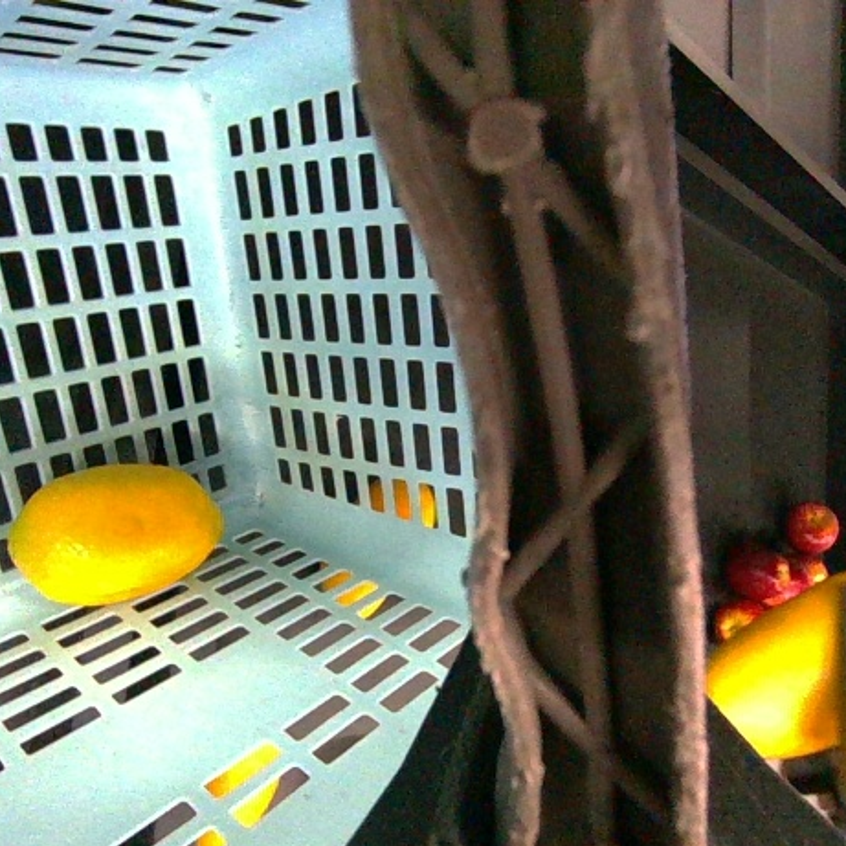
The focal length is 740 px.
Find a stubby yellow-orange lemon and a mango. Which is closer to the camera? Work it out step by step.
Stubby yellow-orange lemon: at (118, 533), depth ≈ 27.4 cm
Mango: at (810, 663), depth ≈ 22.2 cm
Depths: 22.2 < 27.4
Closer to the camera: mango
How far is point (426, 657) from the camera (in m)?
0.279
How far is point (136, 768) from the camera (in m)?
0.233
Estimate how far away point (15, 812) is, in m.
0.217
